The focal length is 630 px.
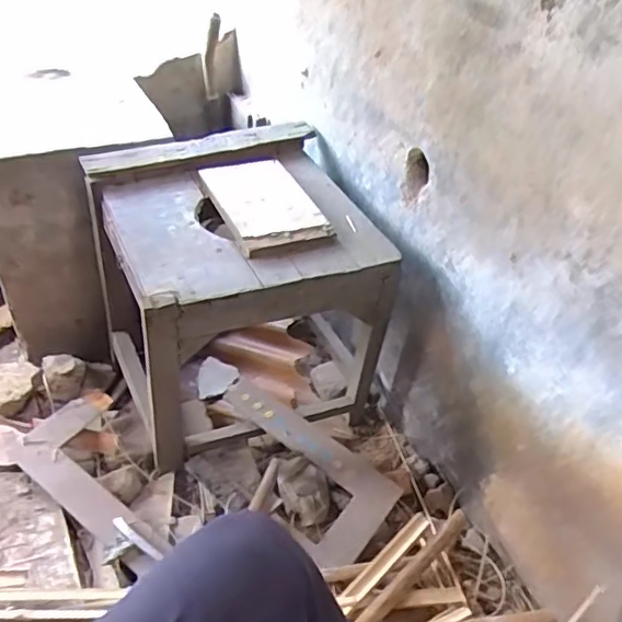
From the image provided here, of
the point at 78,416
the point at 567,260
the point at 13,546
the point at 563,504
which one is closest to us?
the point at 567,260

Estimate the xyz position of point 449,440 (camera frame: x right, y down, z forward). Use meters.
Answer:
(0.250, 0.234, 1.136)

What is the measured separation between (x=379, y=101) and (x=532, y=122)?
336mm

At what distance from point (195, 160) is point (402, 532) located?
2.384ft

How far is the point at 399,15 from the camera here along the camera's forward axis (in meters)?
0.948

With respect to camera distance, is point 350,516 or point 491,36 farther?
point 350,516

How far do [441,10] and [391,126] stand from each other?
0.196m

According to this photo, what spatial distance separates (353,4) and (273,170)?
1.018 ft

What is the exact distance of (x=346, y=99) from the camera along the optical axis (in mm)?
1143

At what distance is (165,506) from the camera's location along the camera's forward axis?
1.092 m

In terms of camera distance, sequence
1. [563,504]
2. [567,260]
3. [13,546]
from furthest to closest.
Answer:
1. [13,546]
2. [563,504]
3. [567,260]

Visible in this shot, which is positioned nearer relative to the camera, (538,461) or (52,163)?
(538,461)

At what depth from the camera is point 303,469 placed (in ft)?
3.871

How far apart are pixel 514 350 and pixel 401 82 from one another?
458 mm

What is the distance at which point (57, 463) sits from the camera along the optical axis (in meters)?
1.089

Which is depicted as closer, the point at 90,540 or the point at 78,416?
the point at 90,540

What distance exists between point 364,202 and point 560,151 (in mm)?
460

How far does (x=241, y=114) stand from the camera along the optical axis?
149.4 cm

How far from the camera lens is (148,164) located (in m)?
1.104

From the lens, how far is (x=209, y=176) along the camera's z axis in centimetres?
111.8

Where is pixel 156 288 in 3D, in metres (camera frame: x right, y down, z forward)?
(-0.219, -0.032, 0.891)

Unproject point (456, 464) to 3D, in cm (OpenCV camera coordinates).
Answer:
(26.1, 27.7, 113.4)

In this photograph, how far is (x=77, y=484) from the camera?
1078 millimetres
